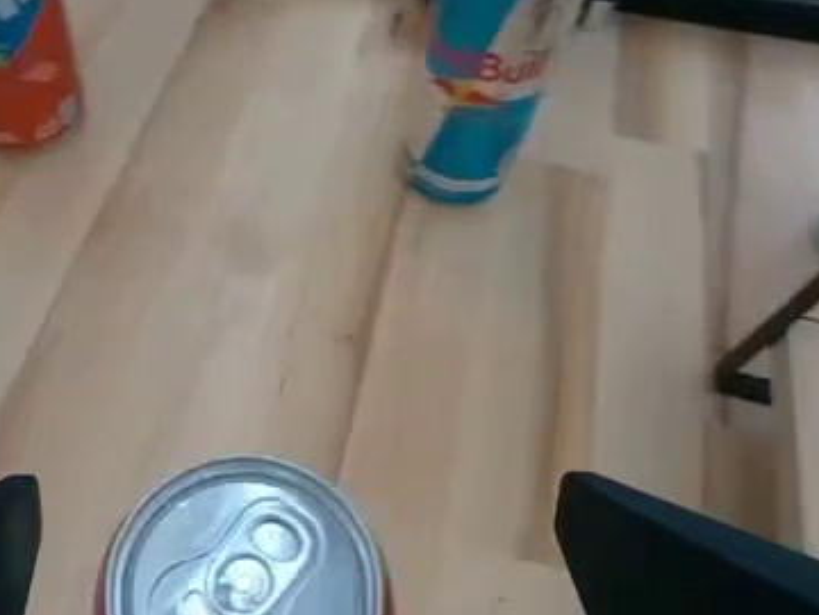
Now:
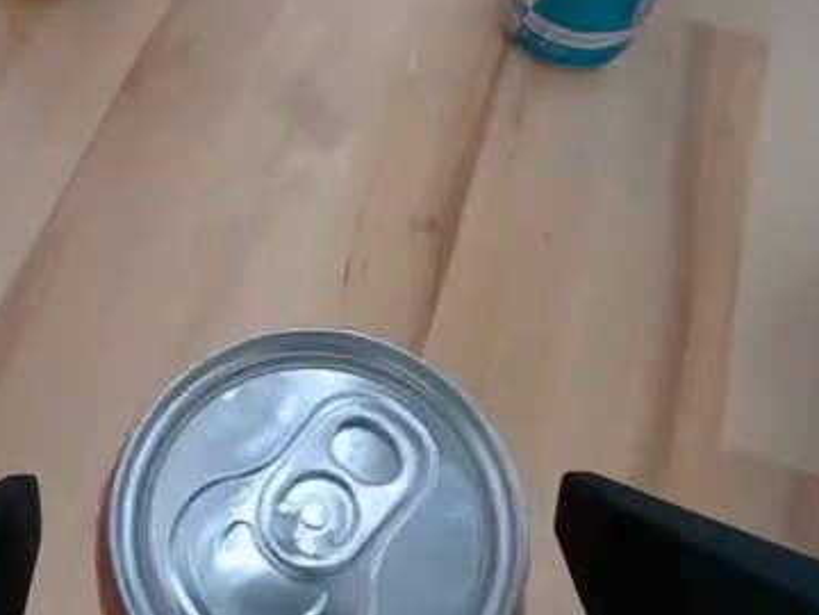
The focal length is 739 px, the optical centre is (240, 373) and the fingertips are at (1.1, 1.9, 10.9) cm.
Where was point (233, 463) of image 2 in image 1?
[187, 551]
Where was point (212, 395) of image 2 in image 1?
[173, 502]
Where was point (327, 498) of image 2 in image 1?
[252, 571]
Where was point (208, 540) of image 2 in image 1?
[172, 605]
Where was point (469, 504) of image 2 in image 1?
[348, 570]
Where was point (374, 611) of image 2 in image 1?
out of view
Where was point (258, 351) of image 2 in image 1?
[203, 470]
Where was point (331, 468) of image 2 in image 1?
[253, 551]
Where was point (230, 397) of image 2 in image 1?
[185, 504]
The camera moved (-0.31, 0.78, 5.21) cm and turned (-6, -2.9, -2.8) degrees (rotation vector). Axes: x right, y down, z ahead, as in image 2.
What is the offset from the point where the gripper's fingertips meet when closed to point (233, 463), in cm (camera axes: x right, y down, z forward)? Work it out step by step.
Match in image 1: (187, 551)
Lens distortion: small, but the parallax is too slight for a reliable depth
Depth by eye ≈ 9.7 cm
Right of the camera = (x - centre x) · depth / focal length = (233 - 240) · 9.7 / 739 = -0.1 cm
Down from the camera = (y - centre y) · depth / focal length = (463 - 373) · 9.7 / 739 = 1.2 cm
Offset = (right, down, depth) - fingertips = (-0.1, 1.2, 9.7) - (1.1, 1.9, 10.9) = (-1.2, -0.7, -1.2) cm
Would the fingertips close on that exact spot? maybe
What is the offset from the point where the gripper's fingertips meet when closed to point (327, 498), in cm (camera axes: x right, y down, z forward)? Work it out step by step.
Match in image 1: (252, 571)
Lens distortion: small
Without the rotation = (252, 571) rotated by (6, 2.9, 2.8) degrees = (281, 492)
Disparity in x = 281 - 327 = -46 px
Pixels from centre = 281 - 240 = 41 px
Depth = (focal length · move right - pixels from centre · move ahead) / disparity = (739 · (-0.31) - 41 · 5.21) / (-46) = (-229.09 - 213.61) / (-46) = -442.7 / (-46) = 9.6 cm
Right of the camera = (x - centre x) · depth / focal length = (327 - 240) · 9.6 / 739 = 1.1 cm
Down from the camera = (y - centre y) · depth / focal length = (498 - 373) · 9.6 / 739 = 1.6 cm
Offset = (right, down, depth) - fingertips = (1.1, 1.6, 9.6) - (1.1, 1.9, 10.9) = (0.0, -0.3, -1.3) cm
Would the fingertips close on that exact spot? yes
